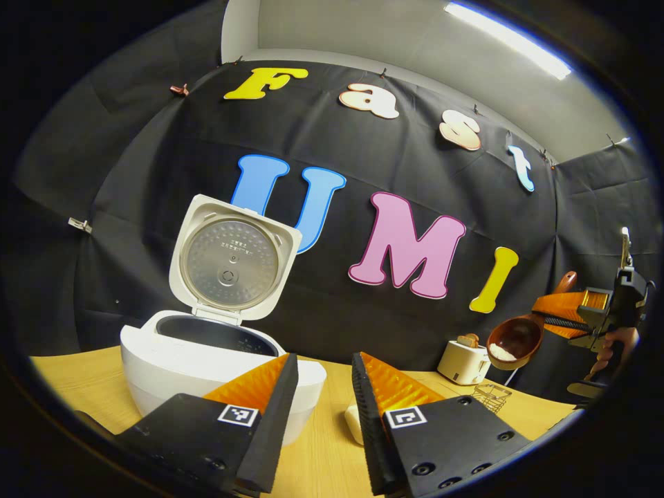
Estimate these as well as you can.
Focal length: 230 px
### Is the surface at (455, 185) in front of the surface at (196, 283), as seen from the camera? Write 1 for yes and 0 for no.
0

### Give the 3D distance separating the surface at (455, 185) and the surface at (328, 267).
Approx. 54.2 cm.

### How far is the surface at (328, 267) from where the picture was taken?
Approx. 62.8 cm.

### Report the point-to-point distance between the surface at (397, 187) and the surface at (493, 213).
Approx. 40.7 cm.

### From where this photo was taken, how far away is the surface at (449, 193)?
Approx. 65.4 cm.

### What's the depth of the surface at (397, 187) in this frame?
Approx. 64.3 cm.

### Tell me how far into the scene the surface at (413, 108) sits, measured from the camera.
Approx. 66.9 cm.

### Distance between the surface at (196, 283) and the surface at (449, 193) please
Approx. 77.8 cm.

